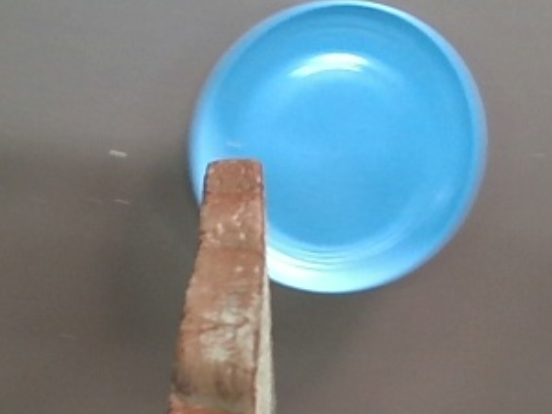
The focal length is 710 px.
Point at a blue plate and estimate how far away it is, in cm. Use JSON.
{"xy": [354, 105], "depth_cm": 49.0}
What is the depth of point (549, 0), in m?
0.484
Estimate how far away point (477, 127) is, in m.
0.482
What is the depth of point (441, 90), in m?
0.482
